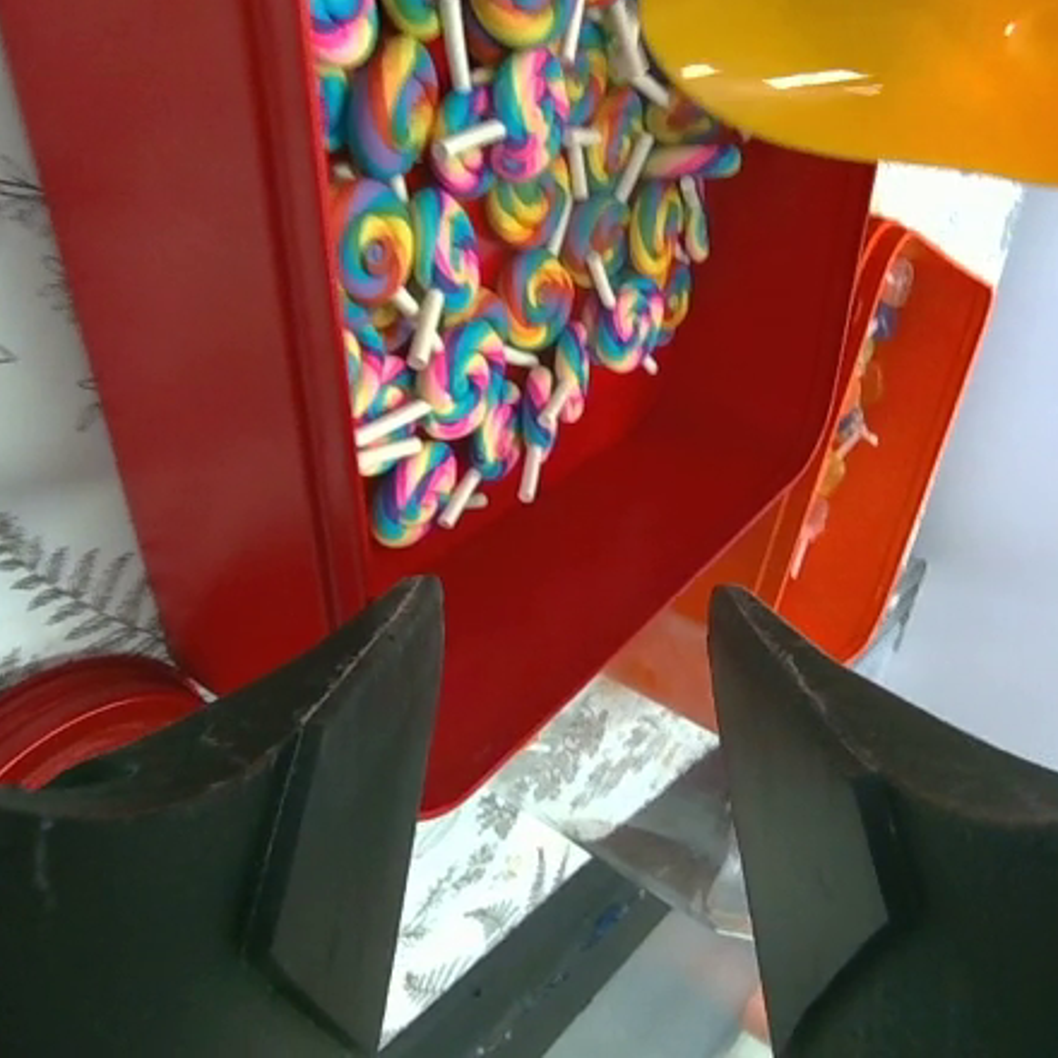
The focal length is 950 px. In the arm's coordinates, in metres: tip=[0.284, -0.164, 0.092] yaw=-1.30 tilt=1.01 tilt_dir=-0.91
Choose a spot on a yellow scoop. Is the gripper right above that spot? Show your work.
Yellow scoop: pixel (1027, 42)
Where the gripper would land: (257, 467)
Gap right in the picture ≈ 0.124 m
Gap up in the picture ≈ 0.072 m
Picture right, in the arm's axes = (cos(yaw), sin(yaw)) = (cos(-1.30), sin(-1.30)) = (0.267, -0.964)
Picture up, in the arm's axes = (-sin(yaw), cos(yaw)) = (0.964, 0.267)
Move = gap right · picture right + gap up · picture up = 0.124 · (0.267, -0.964) + 0.072 · (0.964, 0.267) = (0.103, -0.100) m
Target = tip + move = (0.284, -0.164) + (0.103, -0.100) = (0.387, -0.264) m
Distance to move = √(0.103² + (-0.100)²) = 0.144 m
Lined up (within 0.02 m)? 0.144 ≥ 0.02, so no
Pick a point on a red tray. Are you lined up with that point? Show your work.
Red tray: pixel (152, 18)
Where the gripper would land: (257, 467)
Gap right in the picture ≈ -0.029 m
Gap up in the picture ≈ 0.084 m
Picture right, in the arm's axes = (cos(yaw), sin(yaw)) = (cos(-1.30), sin(-1.30)) = (0.267, -0.964)
Picture up, in the arm's axes = (-sin(yaw), cos(yaw)) = (0.964, 0.267)
Move = gap right · picture right + gap up · picture up = -0.029 · (0.267, -0.964) + 0.084 · (0.964, 0.267) = (0.073, 0.050) m
Target = tip + move = (0.284, -0.164) + (0.073, 0.050) = (0.357, -0.114) m
Distance to move = √(0.073² + 0.050²) = 0.088 m
Lined up (within 0.02 m)? 0.088 ≥ 0.02, so no
